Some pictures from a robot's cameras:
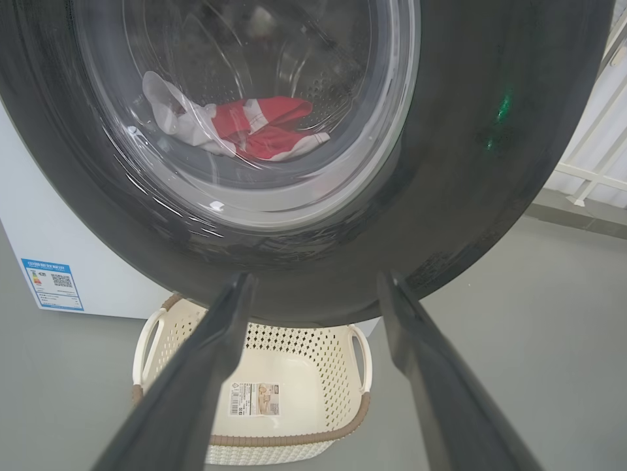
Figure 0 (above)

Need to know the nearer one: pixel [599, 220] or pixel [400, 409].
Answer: pixel [400, 409]
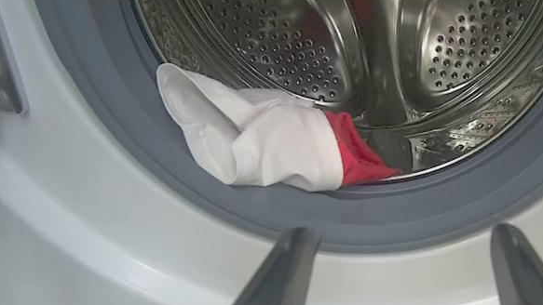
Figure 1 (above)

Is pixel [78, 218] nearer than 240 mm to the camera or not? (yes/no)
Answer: no
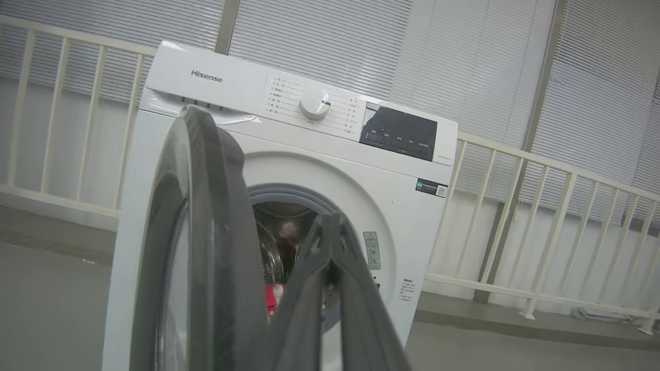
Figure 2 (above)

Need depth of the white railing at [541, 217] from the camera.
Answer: approximately 1372 mm
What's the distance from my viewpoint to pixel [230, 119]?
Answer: approximately 410 mm
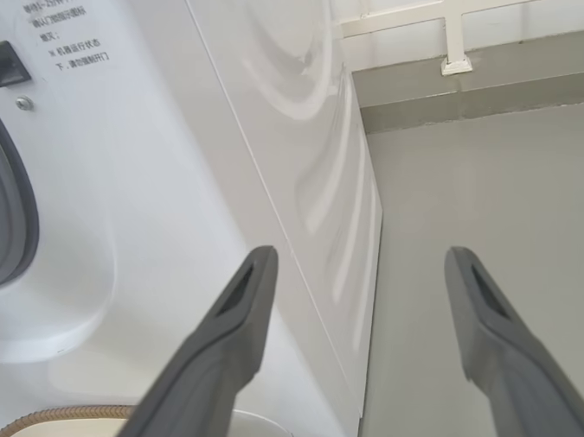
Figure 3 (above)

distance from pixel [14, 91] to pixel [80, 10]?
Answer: approximately 86 mm
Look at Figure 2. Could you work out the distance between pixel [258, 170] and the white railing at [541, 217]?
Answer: approximately 1618 mm
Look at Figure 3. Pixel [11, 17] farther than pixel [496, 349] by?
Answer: approximately 126 mm
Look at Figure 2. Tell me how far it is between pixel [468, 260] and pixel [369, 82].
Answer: approximately 1116 mm
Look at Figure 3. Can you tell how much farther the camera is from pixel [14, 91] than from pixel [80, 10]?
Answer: approximately 58 mm
